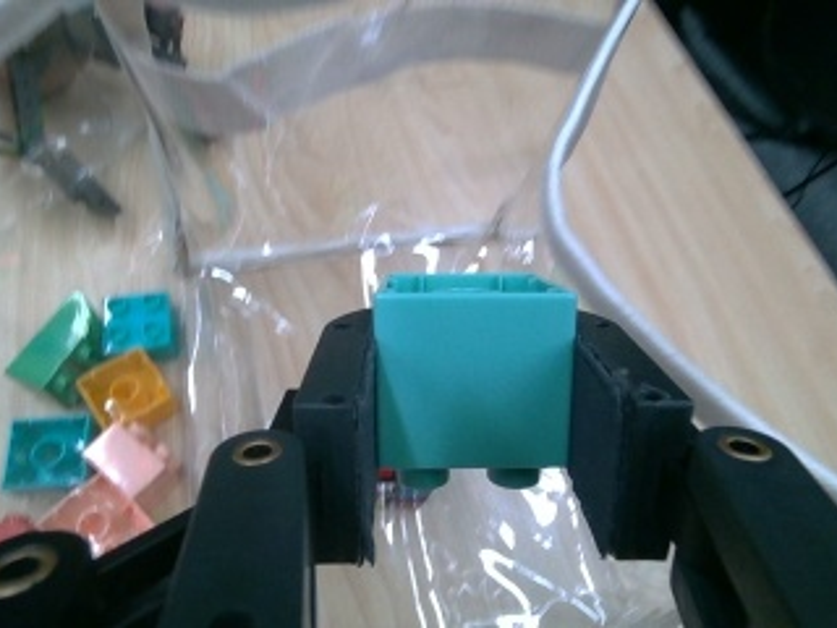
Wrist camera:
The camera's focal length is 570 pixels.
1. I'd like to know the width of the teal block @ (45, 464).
roughly 31 millimeters
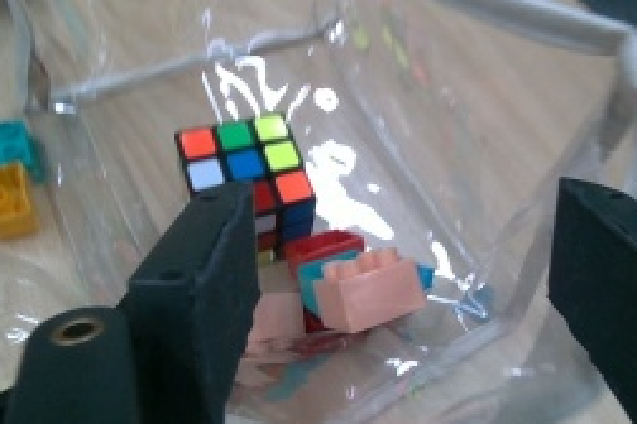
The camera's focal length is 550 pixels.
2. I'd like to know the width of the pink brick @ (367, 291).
roughly 26 millimeters
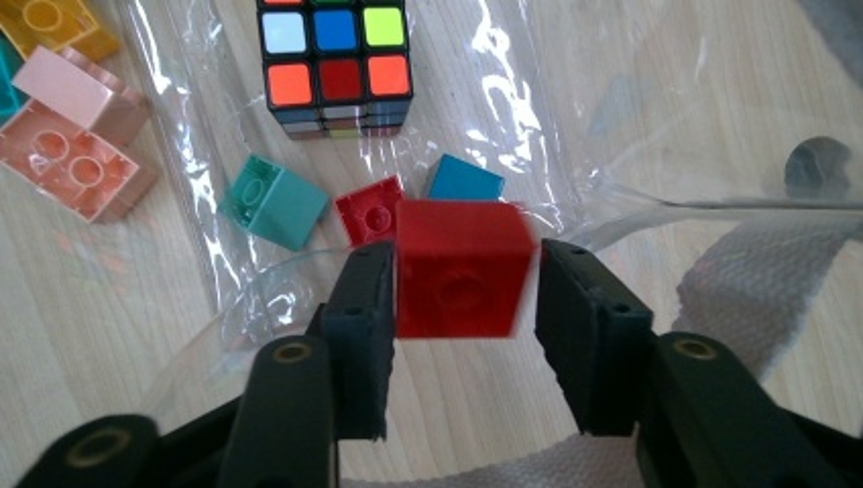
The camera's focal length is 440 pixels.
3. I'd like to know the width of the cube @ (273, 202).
roughly 41 millimeters
